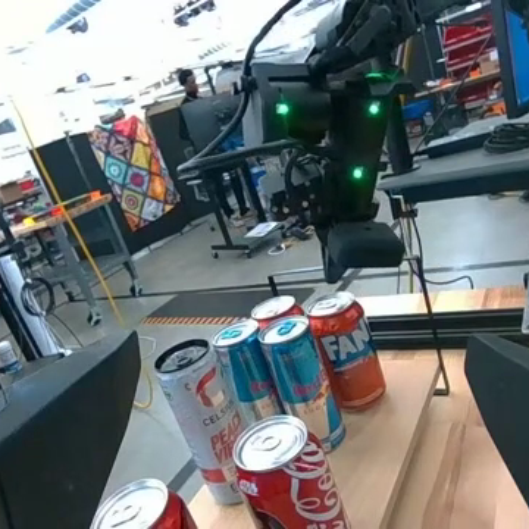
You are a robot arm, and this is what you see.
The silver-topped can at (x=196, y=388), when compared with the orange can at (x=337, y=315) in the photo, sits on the left.
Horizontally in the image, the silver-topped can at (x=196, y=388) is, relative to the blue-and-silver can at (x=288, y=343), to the left.
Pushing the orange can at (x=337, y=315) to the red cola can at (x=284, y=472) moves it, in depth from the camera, closer
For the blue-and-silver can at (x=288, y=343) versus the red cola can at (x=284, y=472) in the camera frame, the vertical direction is up.
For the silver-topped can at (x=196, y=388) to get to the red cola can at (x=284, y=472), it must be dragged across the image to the right.
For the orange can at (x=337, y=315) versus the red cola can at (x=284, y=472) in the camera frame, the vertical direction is up.
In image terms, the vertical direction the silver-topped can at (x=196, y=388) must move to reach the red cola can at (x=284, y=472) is down.
